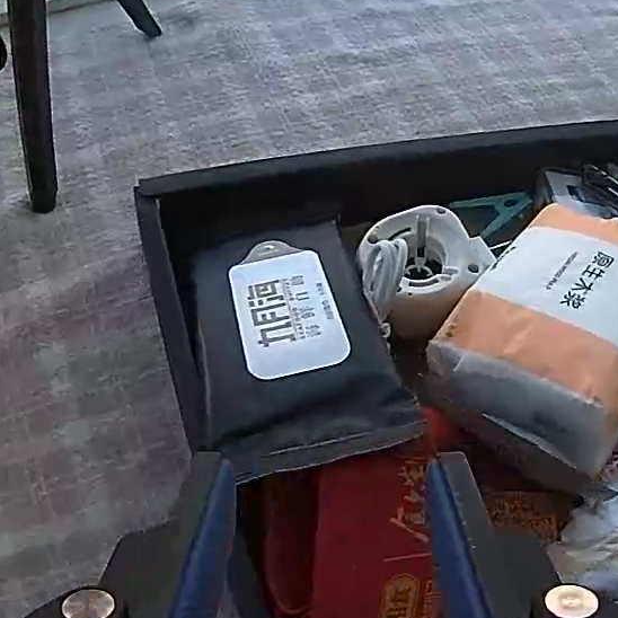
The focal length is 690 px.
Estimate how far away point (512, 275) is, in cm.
28.2
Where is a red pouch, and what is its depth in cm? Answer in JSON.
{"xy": [377, 564], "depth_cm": 22.0}
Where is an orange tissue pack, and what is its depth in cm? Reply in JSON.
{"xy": [568, 338], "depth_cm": 24.8}
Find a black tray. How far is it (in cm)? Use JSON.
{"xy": [162, 248], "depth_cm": 29.0}
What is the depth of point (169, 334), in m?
0.269
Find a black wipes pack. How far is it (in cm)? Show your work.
Position in the image: (292, 350)
Endpoints: (200, 371), (378, 325)
Size in pixels = sqrt((378 - 200)^2 + (371 - 325)^2) = 184 px
True size: about 7.0 cm
Distance from the camera = focal length * true size / size in pixels = 690 * 7.0 / 184 = 26.2 cm
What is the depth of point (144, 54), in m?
0.420
